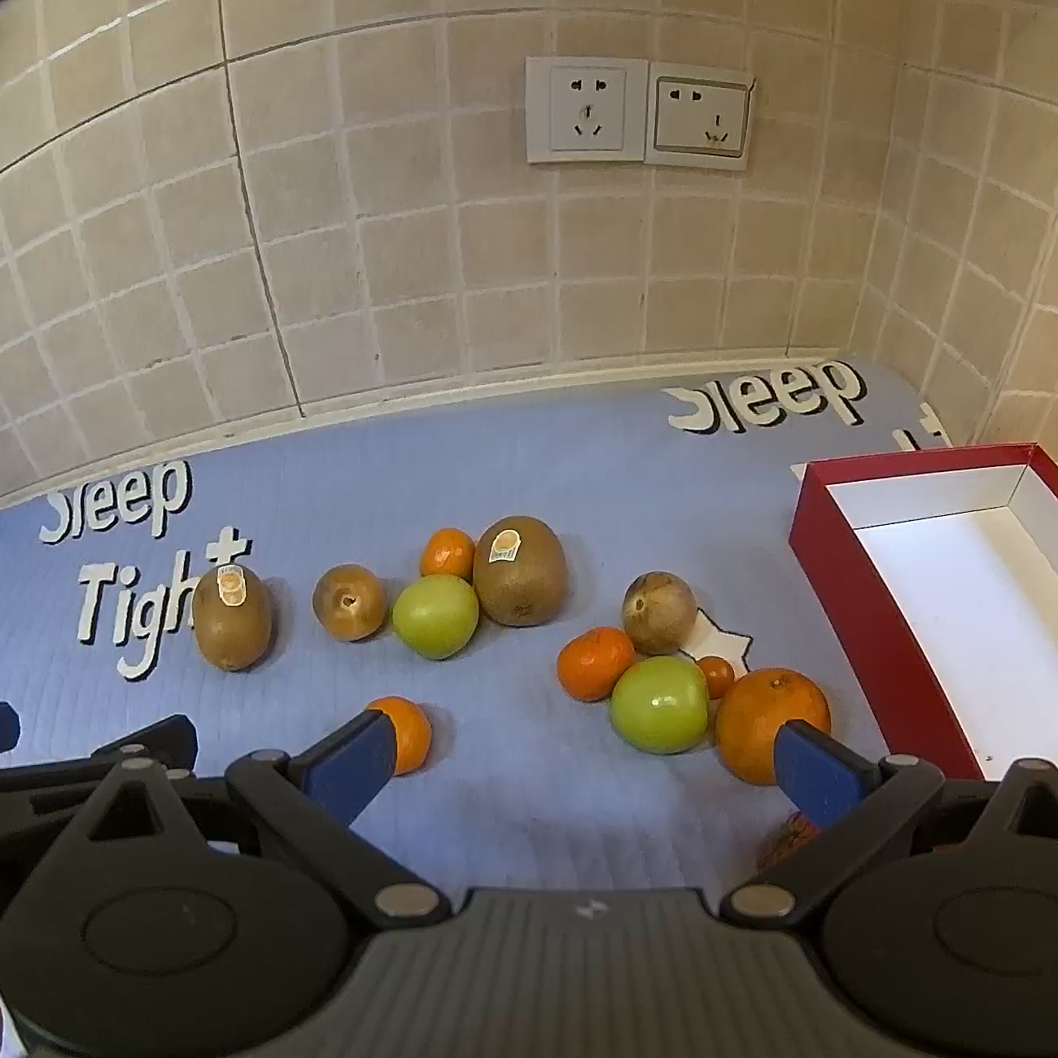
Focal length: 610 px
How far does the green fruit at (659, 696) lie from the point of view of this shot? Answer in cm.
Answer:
The z-distance from the camera to the green fruit at (659, 696) is 27.5 cm.
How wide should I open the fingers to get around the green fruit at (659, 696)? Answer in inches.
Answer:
The true width of the green fruit at (659, 696) is 1.9 in.
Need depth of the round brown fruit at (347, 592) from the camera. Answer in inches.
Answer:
In camera coordinates, the round brown fruit at (347, 592) has a depth of 12.6 in.
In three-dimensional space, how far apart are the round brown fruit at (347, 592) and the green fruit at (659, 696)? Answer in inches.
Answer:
The straight-line distance between the round brown fruit at (347, 592) and the green fruit at (659, 696) is 7.0 in.
